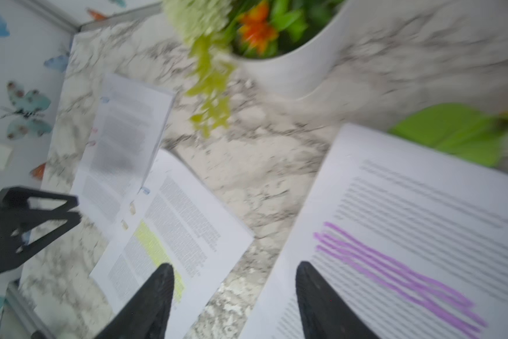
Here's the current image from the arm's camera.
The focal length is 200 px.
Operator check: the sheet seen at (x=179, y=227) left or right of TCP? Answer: left
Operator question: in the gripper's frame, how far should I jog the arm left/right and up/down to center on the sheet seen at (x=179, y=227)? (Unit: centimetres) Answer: left: 8.5 / down: 14.2
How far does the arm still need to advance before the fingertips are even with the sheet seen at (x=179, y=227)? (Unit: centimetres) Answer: 17.8
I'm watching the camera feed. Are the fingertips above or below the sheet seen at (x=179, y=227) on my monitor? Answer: below
